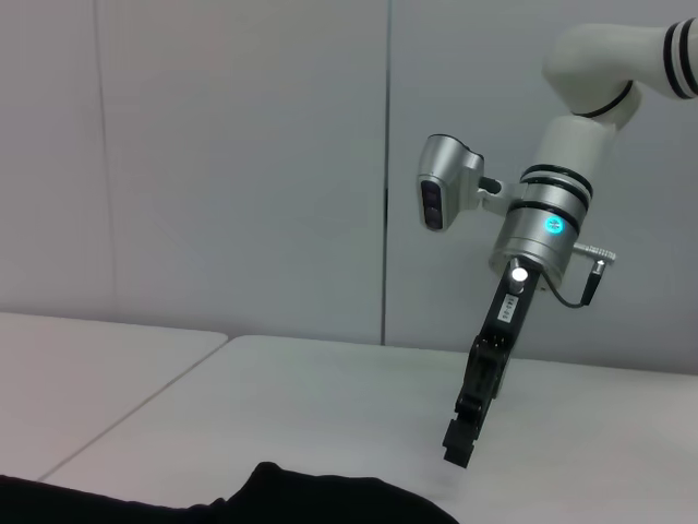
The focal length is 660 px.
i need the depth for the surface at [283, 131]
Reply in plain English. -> 0.802 m, roughly.
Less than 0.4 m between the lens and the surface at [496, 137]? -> no
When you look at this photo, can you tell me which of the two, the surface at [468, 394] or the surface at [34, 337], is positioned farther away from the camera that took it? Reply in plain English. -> The surface at [34, 337] is the more distant one.
